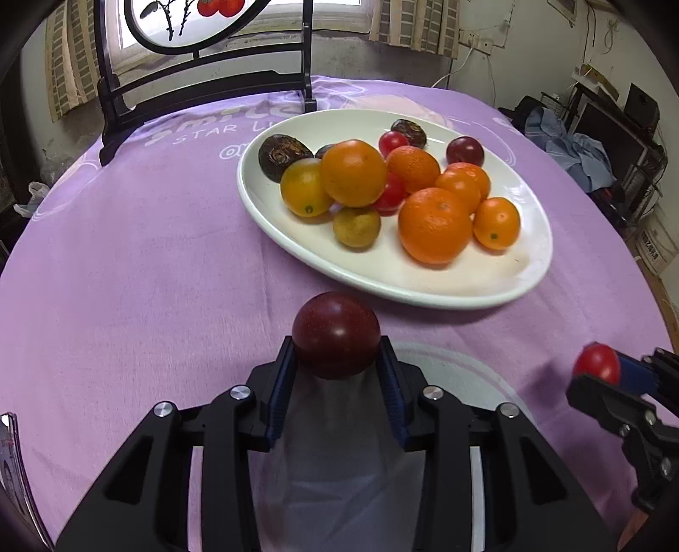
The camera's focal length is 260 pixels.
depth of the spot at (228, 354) 0.123 m
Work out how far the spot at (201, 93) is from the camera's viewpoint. 0.296 m
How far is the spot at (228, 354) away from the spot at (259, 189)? 0.111 m
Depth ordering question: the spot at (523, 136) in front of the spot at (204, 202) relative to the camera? no
